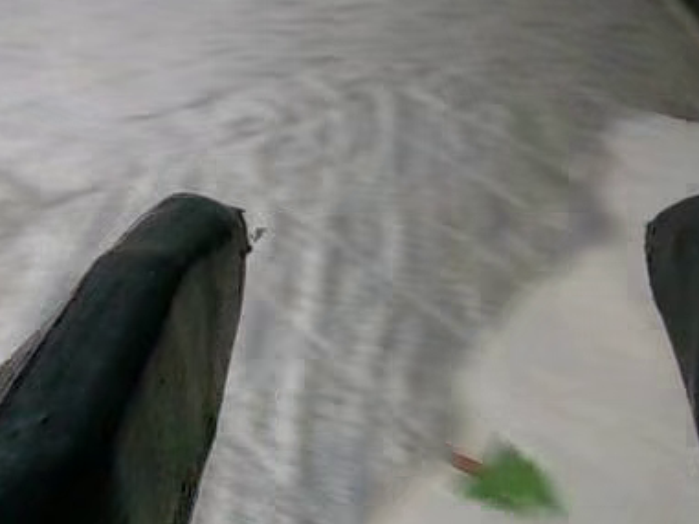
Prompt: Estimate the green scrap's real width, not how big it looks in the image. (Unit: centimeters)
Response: 4.2

